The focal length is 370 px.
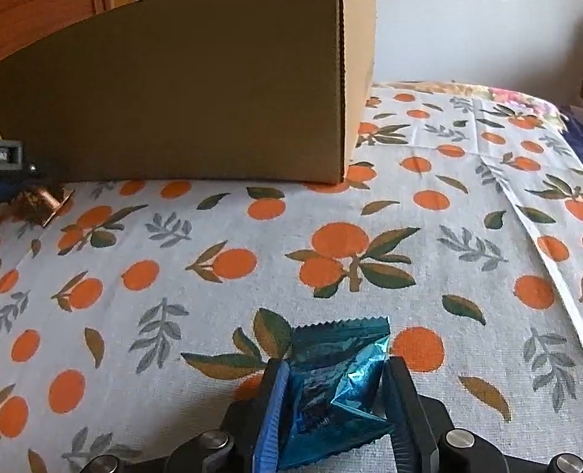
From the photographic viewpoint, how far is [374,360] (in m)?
0.106

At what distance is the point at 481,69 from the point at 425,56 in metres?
0.309

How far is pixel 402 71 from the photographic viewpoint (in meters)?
1.796

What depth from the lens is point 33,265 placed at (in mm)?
194

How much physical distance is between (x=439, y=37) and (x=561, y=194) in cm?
184.3

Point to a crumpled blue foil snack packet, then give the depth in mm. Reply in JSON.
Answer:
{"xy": [338, 389], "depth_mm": 98}

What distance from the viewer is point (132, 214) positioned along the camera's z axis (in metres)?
0.217

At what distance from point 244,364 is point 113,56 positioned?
0.187 meters

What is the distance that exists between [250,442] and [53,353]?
0.412ft

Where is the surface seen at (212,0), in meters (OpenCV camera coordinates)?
(-0.042, -0.118, 0.155)

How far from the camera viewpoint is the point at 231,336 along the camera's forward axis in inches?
5.59

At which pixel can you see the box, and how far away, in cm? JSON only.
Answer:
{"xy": [199, 89], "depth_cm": 19.1}

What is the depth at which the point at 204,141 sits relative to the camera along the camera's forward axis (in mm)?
215

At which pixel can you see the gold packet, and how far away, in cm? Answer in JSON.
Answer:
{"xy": [48, 201], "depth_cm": 22.8}

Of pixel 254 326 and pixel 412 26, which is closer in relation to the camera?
pixel 254 326

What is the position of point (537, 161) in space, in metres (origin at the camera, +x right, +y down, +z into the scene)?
(0.182, -0.062, 0.230)

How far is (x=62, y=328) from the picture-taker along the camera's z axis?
0.500 feet

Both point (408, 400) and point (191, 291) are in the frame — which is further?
point (191, 291)

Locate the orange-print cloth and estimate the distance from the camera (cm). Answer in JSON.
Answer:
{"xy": [404, 251], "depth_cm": 16.8}

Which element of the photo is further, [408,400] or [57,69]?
[57,69]

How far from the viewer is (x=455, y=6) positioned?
148.1cm
